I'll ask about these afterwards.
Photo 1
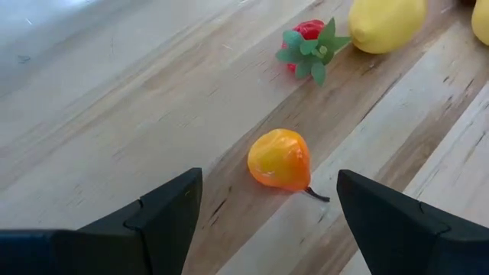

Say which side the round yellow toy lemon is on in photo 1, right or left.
Right.
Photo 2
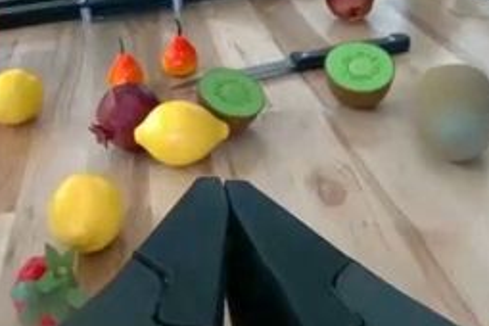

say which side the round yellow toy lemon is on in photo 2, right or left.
Left.
